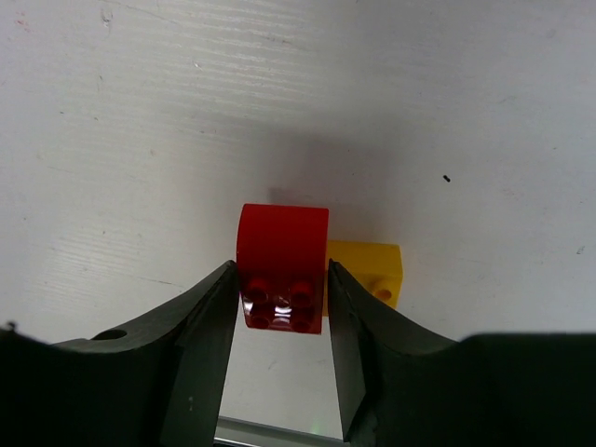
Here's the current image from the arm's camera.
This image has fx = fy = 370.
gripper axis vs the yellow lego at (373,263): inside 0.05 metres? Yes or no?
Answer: Yes.
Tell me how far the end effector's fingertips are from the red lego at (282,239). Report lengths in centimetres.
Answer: I estimate 2.3 centimetres.
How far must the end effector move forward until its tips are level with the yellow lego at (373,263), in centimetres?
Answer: Around 0.6 centimetres to go.
